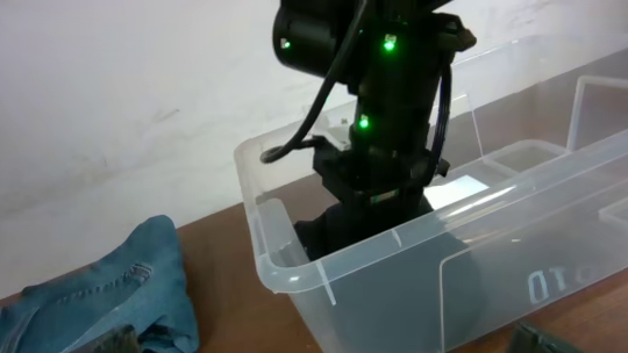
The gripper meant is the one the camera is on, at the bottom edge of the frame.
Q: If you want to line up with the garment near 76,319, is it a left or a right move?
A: The garment near 76,319? left.
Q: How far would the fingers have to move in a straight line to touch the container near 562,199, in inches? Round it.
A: Something like 9 in.
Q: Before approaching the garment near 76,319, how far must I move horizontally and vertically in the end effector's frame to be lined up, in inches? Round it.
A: Move 11 in left and 8 in down.
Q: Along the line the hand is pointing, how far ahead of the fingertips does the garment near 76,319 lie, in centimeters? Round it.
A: Roughly 24 cm ahead of the tips.
